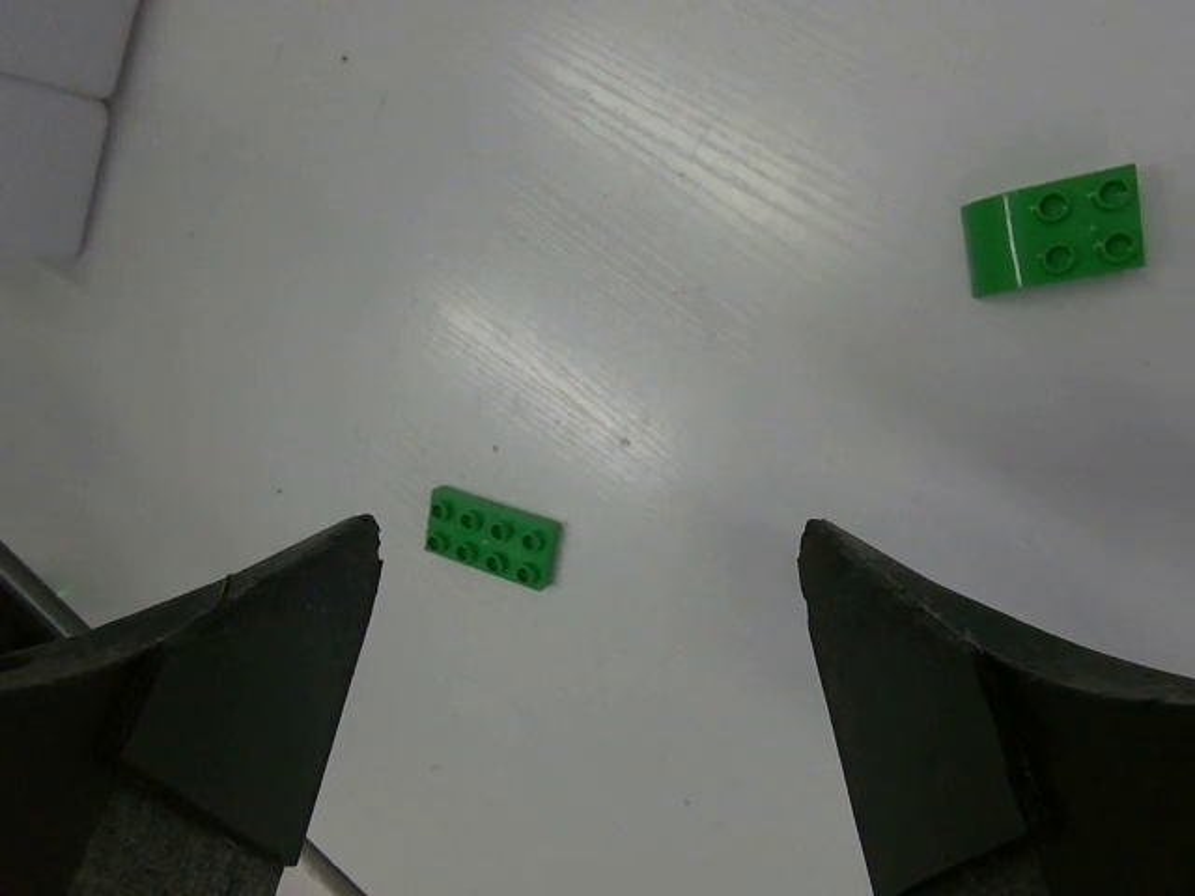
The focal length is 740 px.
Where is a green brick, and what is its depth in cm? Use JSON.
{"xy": [1072, 228], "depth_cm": 22.7}
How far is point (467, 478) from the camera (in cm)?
34.6
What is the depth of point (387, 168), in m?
0.332
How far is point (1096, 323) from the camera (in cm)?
24.5
